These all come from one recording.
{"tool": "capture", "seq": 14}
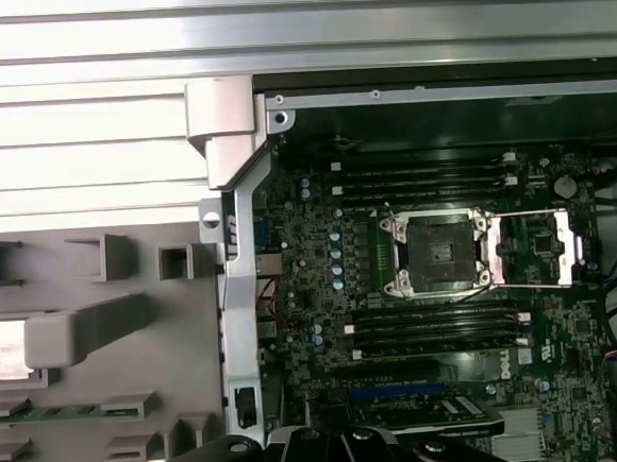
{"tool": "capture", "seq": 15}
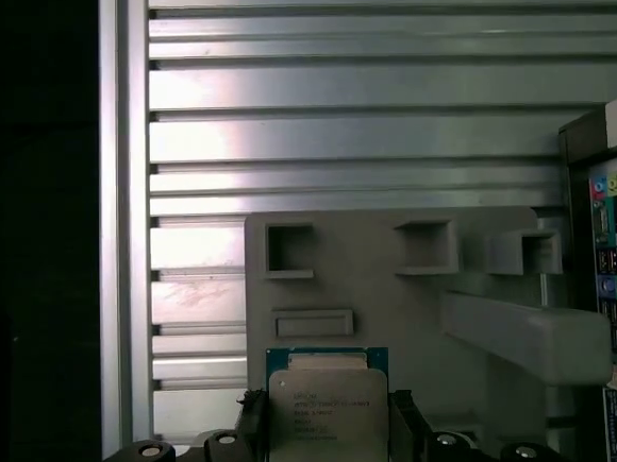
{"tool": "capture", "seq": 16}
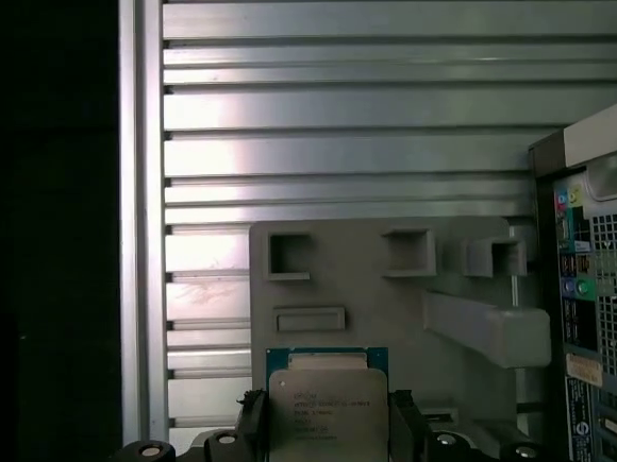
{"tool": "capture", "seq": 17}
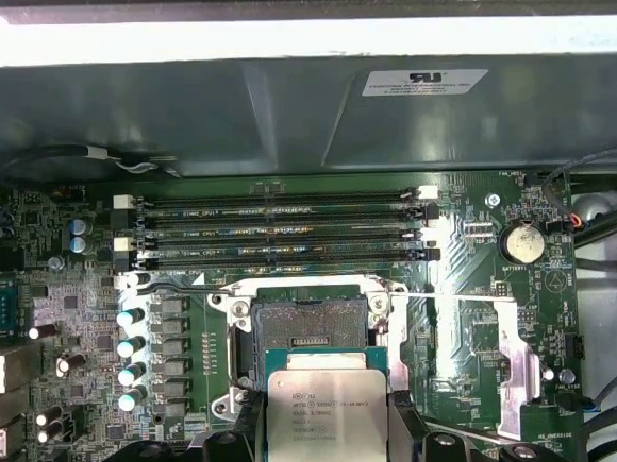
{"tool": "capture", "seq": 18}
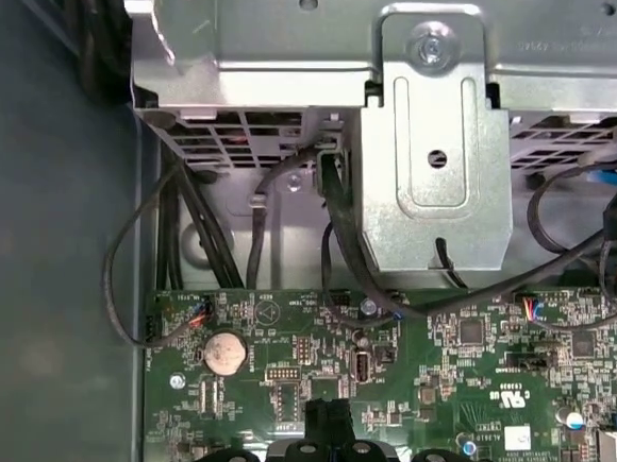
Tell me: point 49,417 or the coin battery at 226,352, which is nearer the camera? Point 49,417
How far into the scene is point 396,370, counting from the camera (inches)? ~8.2 inches
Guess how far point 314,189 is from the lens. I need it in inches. ~9.0 inches
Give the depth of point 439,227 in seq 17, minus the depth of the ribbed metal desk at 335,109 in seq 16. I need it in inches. -5.5 inches
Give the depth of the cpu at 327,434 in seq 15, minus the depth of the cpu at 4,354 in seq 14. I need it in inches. -7.9 inches
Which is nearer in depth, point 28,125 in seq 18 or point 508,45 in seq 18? Point 28,125 in seq 18
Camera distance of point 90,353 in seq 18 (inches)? ~6.1 inches
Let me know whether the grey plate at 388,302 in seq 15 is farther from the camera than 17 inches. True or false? False
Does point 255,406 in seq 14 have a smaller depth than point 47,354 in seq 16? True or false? True
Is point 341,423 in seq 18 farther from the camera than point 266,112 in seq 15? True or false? False
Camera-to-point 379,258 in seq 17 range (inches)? ~8.5 inches
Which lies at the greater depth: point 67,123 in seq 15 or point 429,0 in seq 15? Point 67,123 in seq 15
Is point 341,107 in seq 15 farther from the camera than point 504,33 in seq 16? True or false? False
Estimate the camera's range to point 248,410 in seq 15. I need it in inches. ~5.3 inches
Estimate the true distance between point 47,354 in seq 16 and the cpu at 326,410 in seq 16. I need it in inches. ~49.1 inches
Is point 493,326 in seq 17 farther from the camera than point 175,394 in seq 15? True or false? False
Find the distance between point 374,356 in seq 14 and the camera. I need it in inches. ~13.9 inches
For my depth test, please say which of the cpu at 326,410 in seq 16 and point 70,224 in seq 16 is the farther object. Point 70,224 in seq 16
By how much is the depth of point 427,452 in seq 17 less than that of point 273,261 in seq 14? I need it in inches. 9.0 inches
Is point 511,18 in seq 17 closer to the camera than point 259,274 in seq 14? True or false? True
